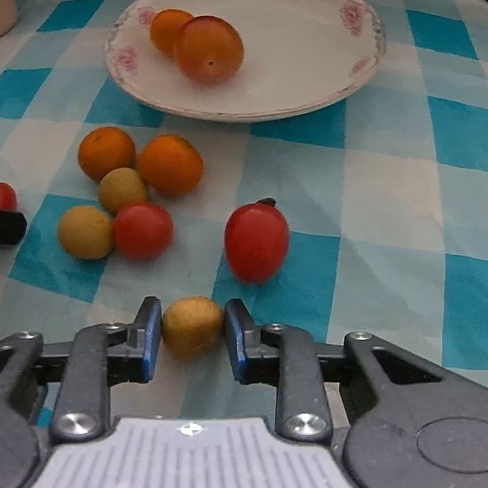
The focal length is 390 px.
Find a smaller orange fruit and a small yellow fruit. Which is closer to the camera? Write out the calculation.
Smaller orange fruit: pixel (166, 26), depth ≈ 24.0 cm
Small yellow fruit: pixel (84, 228), depth ≈ 18.6 cm
Compare the depths: 18.6 < 24.0
Closer to the camera: small yellow fruit
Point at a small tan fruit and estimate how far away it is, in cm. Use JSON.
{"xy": [192, 323], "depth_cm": 13.6}
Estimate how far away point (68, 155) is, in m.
0.240
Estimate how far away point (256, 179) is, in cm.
20.8
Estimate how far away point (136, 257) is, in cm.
18.8
